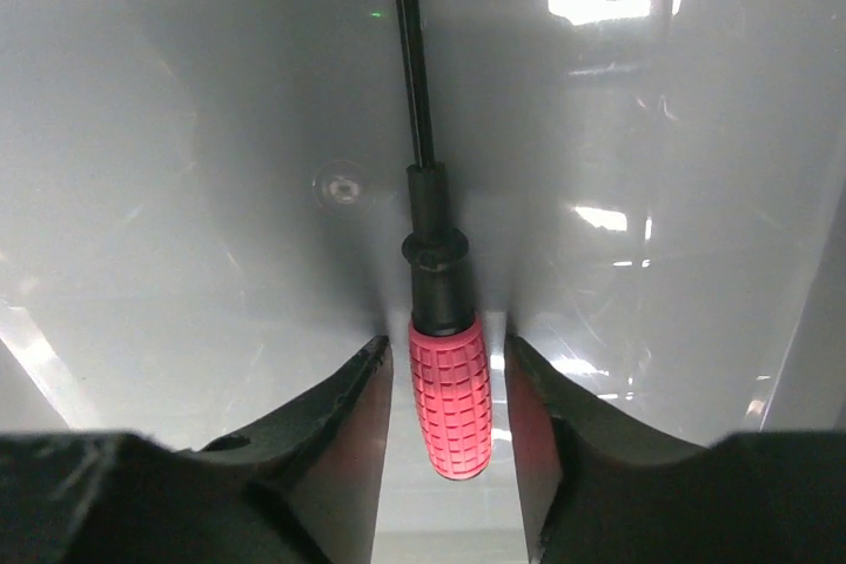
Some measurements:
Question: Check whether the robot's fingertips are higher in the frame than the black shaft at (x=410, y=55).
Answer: no

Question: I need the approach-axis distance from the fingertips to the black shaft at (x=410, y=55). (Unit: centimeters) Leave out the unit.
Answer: 2.3

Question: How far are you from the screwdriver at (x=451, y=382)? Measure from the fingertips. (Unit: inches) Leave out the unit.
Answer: 0.6

